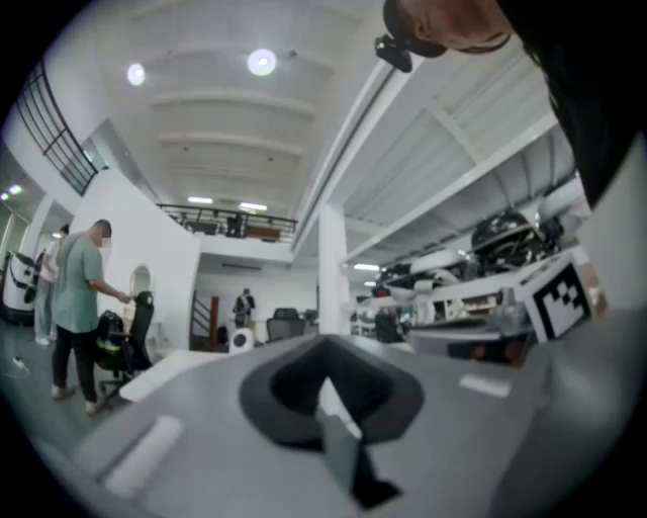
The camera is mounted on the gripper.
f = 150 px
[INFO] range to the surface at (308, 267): 5.0 meters
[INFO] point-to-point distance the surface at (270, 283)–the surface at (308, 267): 1.3 meters
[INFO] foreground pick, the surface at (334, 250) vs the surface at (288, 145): The surface at (334, 250)
